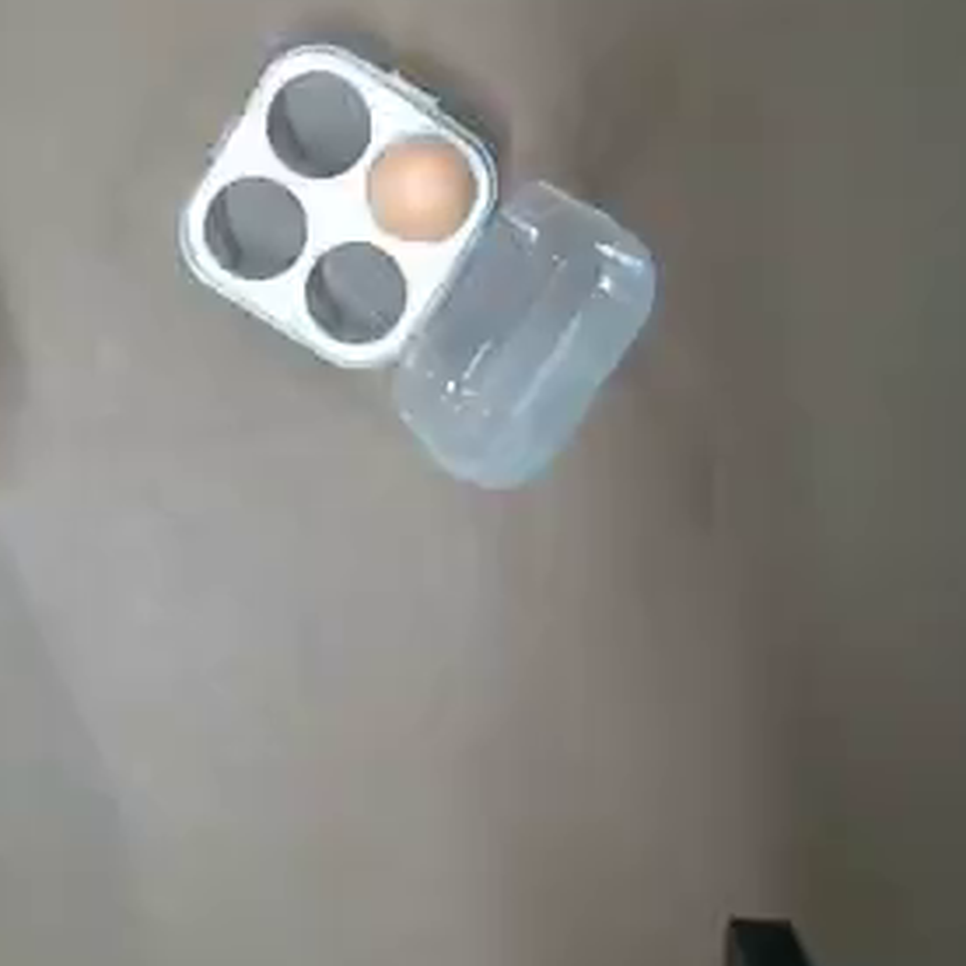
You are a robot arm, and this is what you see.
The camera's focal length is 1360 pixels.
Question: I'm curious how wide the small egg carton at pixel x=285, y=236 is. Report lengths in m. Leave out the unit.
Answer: 0.102

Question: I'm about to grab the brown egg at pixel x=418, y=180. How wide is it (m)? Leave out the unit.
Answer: 0.040

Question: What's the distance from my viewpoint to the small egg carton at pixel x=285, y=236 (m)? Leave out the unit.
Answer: 0.546

